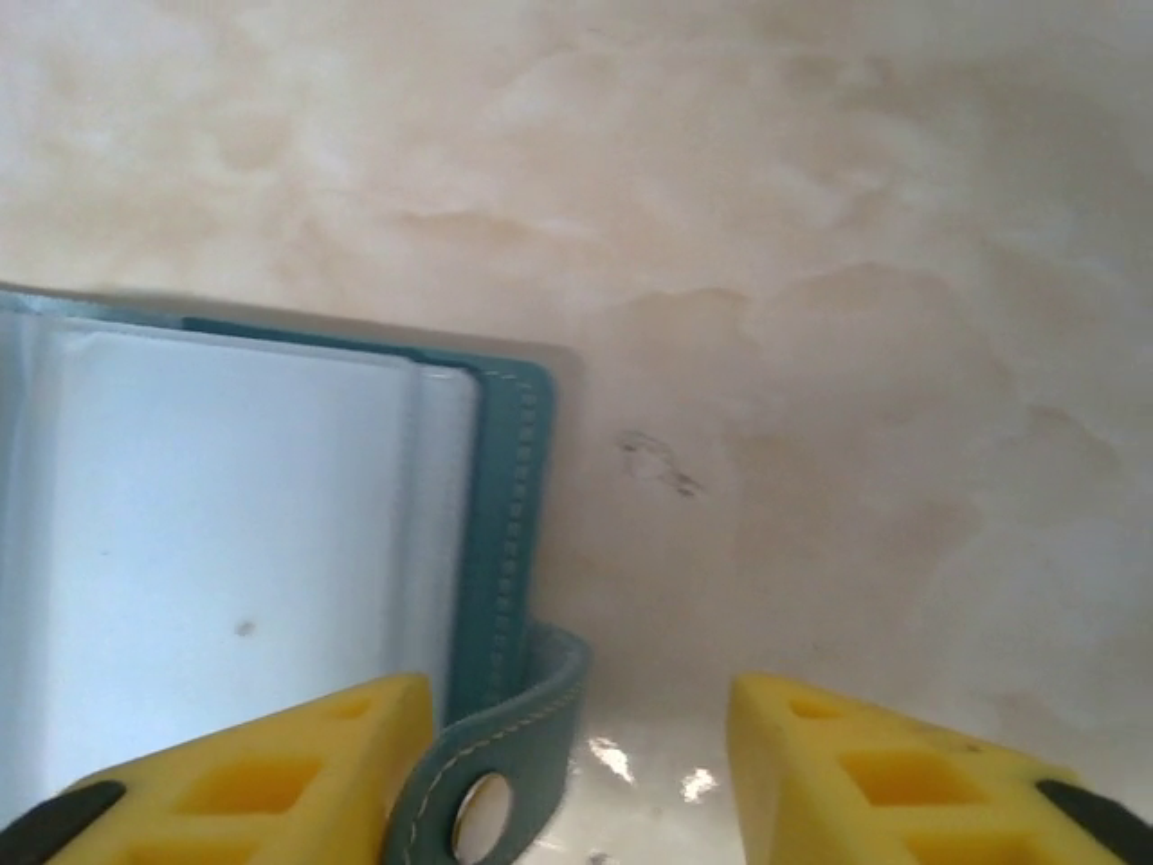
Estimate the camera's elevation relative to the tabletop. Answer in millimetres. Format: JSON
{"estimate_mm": 116}

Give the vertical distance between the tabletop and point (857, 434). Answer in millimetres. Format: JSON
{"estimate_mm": 0}

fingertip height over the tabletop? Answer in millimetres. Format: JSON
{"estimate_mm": 25}

